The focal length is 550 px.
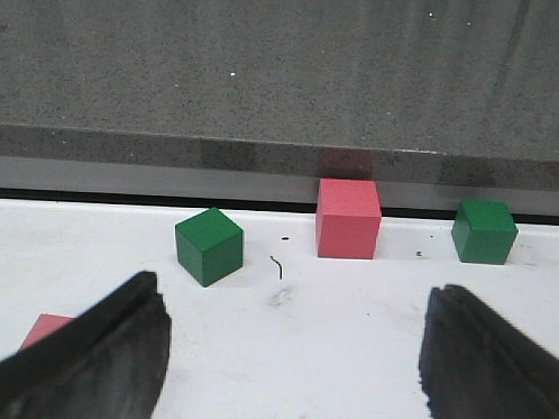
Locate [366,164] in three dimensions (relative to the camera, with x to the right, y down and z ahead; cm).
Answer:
(9.4, -4.8, 58.8)

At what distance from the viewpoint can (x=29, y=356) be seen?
80 millimetres

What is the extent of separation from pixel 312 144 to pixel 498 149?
20.3cm

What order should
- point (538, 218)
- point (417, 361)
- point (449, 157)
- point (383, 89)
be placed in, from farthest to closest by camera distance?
point (383, 89), point (538, 218), point (449, 157), point (417, 361)

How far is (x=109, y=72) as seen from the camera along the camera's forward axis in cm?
67.5

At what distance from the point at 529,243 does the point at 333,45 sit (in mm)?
381

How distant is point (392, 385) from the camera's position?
0.459 metres

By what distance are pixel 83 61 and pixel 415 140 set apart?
41.7cm

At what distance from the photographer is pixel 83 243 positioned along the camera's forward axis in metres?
0.580

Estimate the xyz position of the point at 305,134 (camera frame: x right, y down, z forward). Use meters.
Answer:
(0.028, -0.081, 0.590)

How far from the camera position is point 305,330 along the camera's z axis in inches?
19.76

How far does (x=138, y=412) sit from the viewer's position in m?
0.103

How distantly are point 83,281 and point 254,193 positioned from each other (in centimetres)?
19.7

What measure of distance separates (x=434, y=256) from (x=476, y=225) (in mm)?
57

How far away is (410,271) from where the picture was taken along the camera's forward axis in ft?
1.864

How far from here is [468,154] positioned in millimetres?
577

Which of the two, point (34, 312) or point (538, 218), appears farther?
point (538, 218)

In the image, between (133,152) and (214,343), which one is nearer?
(214,343)

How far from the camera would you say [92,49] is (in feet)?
2.359

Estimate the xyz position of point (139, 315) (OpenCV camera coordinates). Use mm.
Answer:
(-25, 19, 100)

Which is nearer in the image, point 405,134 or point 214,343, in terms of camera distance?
point 214,343

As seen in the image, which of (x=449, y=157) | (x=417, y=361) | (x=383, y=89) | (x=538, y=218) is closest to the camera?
(x=417, y=361)

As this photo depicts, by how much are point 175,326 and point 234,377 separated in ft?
0.248
